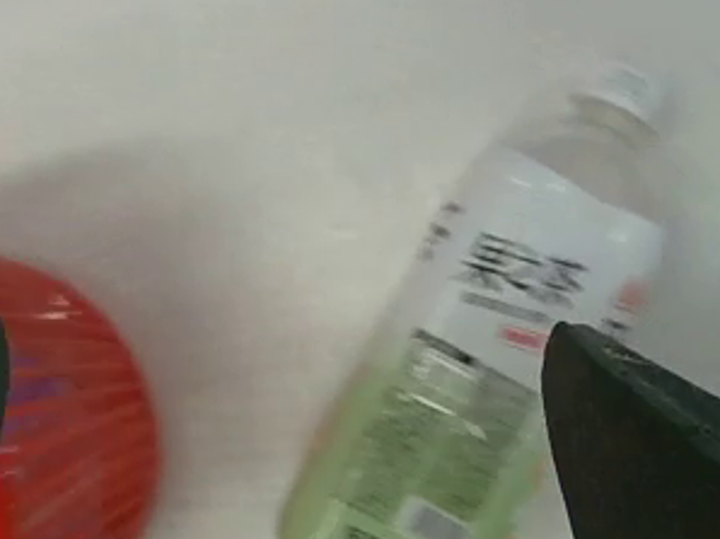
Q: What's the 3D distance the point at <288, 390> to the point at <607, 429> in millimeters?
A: 312 mm
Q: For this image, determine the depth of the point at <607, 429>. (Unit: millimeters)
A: 123 mm
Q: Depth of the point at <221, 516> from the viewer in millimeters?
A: 429 mm
